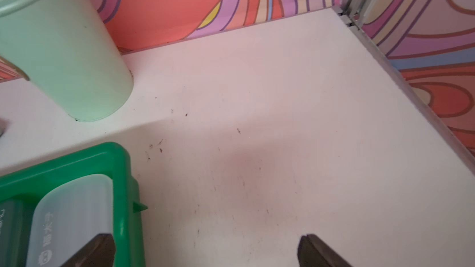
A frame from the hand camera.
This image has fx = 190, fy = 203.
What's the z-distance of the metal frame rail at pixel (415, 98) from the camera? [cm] ~24.9 centimetres
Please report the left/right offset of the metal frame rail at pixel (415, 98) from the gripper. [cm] 26.1 centimetres right
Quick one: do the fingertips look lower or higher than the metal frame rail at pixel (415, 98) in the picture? lower
